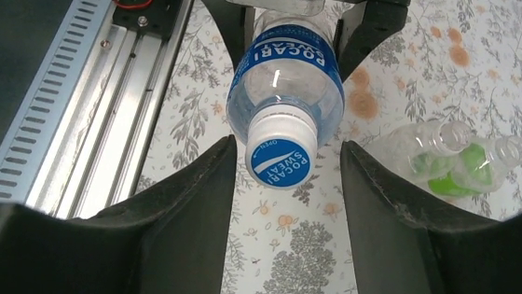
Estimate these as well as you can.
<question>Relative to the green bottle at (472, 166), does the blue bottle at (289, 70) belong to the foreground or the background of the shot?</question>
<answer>The foreground.</answer>
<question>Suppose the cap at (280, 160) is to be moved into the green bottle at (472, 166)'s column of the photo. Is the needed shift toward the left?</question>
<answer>No.</answer>
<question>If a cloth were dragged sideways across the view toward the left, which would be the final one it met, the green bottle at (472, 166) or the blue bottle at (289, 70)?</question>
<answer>The blue bottle.</answer>
